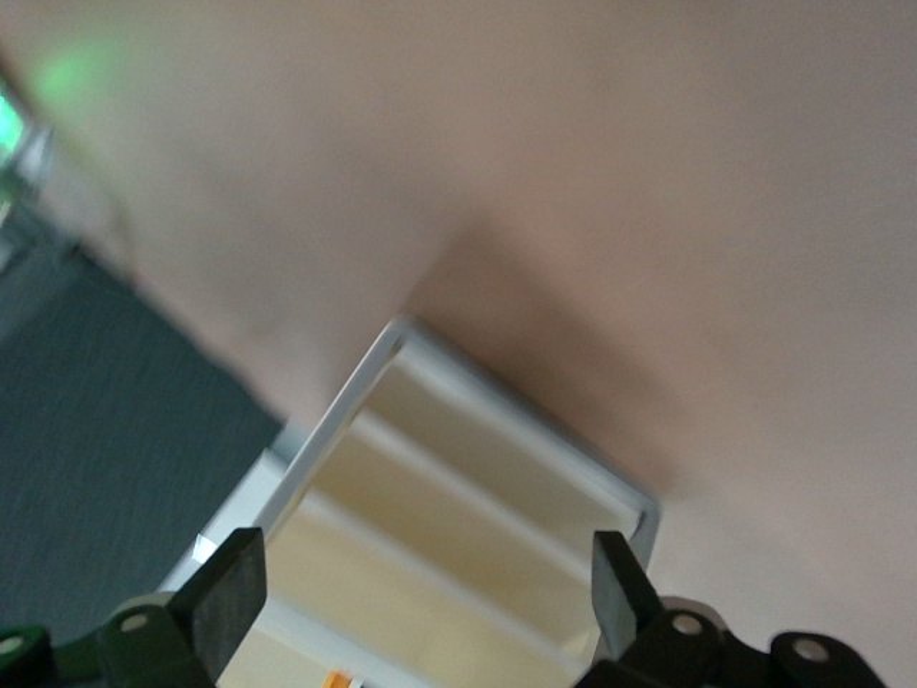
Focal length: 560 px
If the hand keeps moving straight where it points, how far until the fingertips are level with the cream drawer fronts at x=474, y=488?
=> 25.3 centimetres along the approach axis.
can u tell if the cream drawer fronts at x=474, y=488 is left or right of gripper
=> Right, that's it.
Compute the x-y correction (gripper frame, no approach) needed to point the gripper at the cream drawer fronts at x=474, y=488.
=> Move 1.9 centimetres right and 6.5 centimetres down.
